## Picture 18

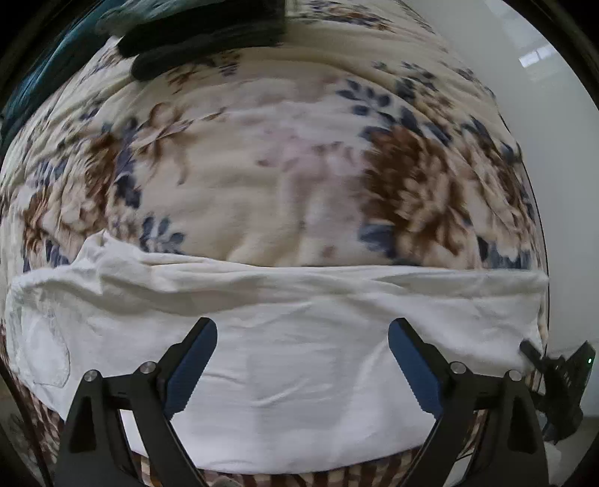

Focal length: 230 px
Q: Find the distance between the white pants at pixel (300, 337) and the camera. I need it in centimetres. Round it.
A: 17
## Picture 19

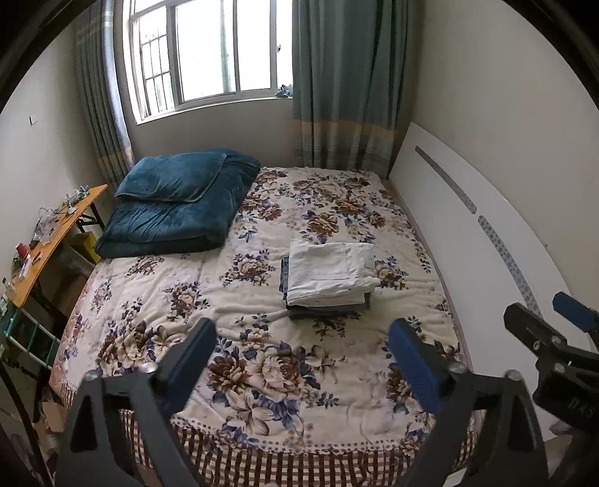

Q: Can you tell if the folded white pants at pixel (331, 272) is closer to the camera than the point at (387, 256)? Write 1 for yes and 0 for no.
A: 1
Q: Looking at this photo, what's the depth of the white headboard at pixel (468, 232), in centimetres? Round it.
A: 70
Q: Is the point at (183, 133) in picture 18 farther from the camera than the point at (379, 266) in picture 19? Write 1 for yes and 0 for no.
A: 0
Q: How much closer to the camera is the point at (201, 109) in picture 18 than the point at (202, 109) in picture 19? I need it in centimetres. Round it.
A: 126
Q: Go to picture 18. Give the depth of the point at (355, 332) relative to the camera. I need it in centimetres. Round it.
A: 17
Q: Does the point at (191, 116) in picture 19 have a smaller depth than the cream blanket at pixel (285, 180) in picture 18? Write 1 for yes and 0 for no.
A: 0
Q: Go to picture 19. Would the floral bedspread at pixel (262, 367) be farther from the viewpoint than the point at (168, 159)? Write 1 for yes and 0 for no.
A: 0
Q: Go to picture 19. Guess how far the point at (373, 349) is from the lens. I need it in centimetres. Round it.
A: 65
